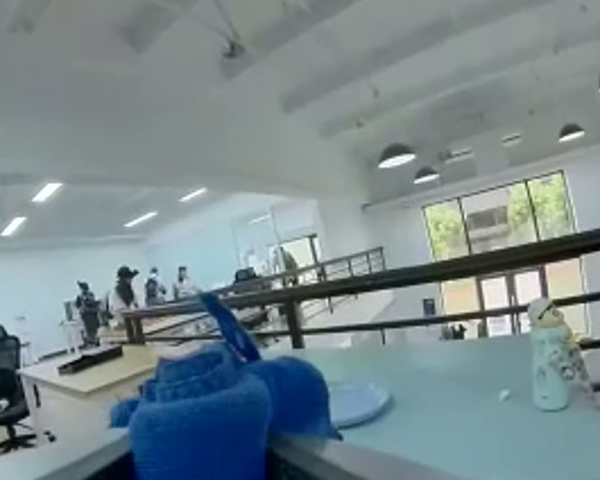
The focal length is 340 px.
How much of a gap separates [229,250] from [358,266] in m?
2.699

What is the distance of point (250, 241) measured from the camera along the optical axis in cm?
621.5

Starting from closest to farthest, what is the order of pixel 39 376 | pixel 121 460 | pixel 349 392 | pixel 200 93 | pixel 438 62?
pixel 121 460, pixel 349 392, pixel 39 376, pixel 200 93, pixel 438 62

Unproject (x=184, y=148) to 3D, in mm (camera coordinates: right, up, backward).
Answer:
(-1217, 1021, -3508)

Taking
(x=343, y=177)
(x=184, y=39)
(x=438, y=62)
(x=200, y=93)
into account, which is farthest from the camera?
(x=343, y=177)

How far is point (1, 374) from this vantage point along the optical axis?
1945mm

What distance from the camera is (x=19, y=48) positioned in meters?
1.986

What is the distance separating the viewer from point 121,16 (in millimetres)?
2591

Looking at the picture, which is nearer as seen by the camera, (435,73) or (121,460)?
(121,460)

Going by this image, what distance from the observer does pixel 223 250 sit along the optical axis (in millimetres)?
6132

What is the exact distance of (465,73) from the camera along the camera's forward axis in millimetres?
5270

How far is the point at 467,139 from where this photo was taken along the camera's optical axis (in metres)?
6.662

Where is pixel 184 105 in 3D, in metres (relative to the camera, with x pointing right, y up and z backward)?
(-1.265, 1.585, -3.654)

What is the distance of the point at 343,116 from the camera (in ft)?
20.230

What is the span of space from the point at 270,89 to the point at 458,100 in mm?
3426

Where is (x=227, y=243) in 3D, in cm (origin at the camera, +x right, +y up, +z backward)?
(-130.6, -5.5, -613.6)

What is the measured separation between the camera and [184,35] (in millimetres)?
3155

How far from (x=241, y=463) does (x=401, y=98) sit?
20.918 feet

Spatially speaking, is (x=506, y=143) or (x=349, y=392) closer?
(x=349, y=392)

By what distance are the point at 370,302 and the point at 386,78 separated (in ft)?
13.364

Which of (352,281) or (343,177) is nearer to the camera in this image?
(352,281)

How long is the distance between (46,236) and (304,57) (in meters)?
5.328

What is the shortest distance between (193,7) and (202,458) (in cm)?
350.3
